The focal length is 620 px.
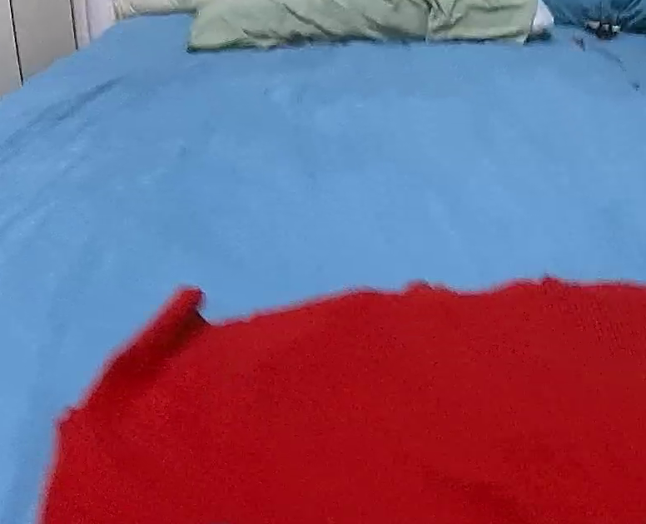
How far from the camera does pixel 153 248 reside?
0.431 m

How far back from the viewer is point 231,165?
55.6 cm

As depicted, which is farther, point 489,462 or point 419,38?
point 419,38

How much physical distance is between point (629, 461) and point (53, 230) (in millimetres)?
440

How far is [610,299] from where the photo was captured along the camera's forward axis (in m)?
0.338

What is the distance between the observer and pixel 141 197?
509 millimetres

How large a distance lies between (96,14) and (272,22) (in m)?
0.775

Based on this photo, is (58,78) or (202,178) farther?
(58,78)

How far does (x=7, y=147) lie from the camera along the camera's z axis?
2.235 ft

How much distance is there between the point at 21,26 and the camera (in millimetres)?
1346

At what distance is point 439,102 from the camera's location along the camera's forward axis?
0.703 metres

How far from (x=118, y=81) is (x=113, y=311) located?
0.639m

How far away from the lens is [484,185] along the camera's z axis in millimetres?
499

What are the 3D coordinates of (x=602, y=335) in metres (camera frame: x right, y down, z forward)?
(0.150, 0.037, 0.310)

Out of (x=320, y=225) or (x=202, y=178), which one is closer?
(x=320, y=225)

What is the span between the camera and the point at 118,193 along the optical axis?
0.524 metres

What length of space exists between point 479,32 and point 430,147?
576 mm

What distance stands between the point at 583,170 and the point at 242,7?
0.769m

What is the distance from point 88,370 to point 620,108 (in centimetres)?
68.0

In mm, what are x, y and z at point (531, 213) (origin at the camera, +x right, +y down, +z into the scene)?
(154, -40, 451)

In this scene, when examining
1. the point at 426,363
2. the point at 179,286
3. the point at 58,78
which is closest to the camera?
the point at 426,363

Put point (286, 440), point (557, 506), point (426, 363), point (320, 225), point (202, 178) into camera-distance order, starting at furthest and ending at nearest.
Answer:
1. point (202, 178)
2. point (320, 225)
3. point (426, 363)
4. point (286, 440)
5. point (557, 506)

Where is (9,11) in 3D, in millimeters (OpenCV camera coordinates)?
(-773, -637, 1287)
